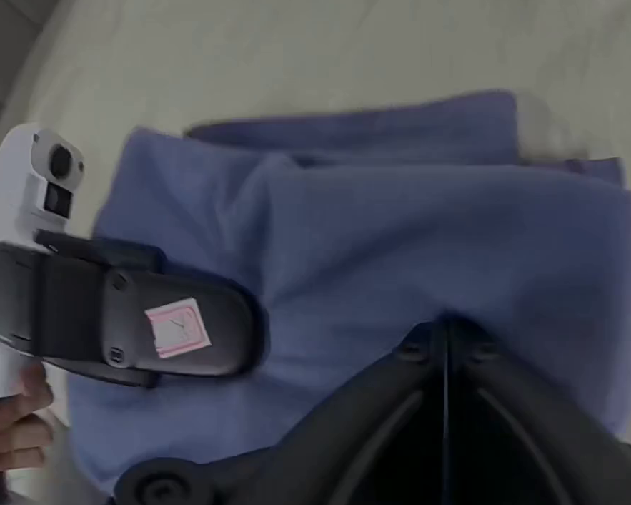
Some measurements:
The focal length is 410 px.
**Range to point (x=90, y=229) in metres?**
0.281 m

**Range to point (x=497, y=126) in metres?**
0.136 m

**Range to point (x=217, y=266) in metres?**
0.180 m

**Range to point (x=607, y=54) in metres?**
0.115 m

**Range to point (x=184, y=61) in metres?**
0.261 m

